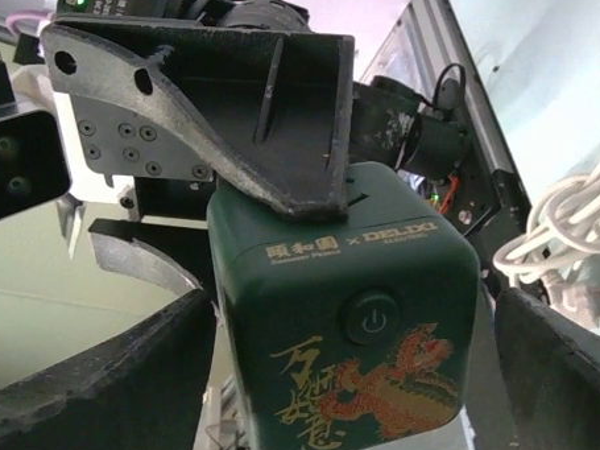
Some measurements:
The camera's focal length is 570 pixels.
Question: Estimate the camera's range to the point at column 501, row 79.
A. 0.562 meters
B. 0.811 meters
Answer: A

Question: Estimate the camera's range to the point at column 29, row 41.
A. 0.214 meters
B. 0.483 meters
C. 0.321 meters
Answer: B

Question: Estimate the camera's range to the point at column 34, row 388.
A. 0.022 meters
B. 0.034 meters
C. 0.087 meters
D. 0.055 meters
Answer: C

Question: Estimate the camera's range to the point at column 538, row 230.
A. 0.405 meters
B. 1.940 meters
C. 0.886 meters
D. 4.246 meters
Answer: A

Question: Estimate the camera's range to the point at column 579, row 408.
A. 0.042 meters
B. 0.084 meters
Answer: B

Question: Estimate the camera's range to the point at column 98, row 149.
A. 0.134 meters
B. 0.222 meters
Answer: B

